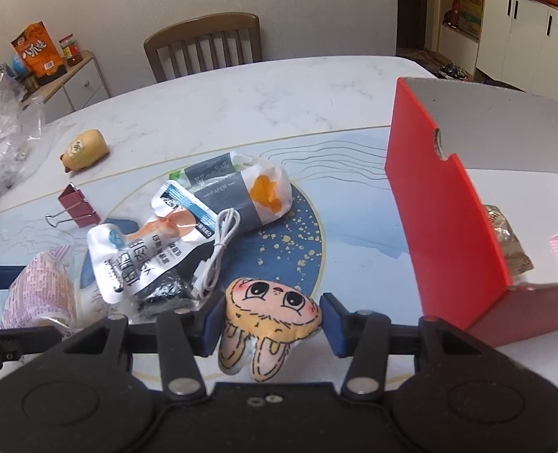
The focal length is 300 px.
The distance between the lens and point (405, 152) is 24.0 cm.
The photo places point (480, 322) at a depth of 12.7 cm.
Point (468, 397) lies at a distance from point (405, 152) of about 22.9 cm.
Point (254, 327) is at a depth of 12.6 cm.
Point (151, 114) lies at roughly 46.8 cm from the camera.
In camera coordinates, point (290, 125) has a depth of 38.6 cm.
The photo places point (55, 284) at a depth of 15.6 cm.
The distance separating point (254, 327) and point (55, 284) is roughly 13.9 cm.
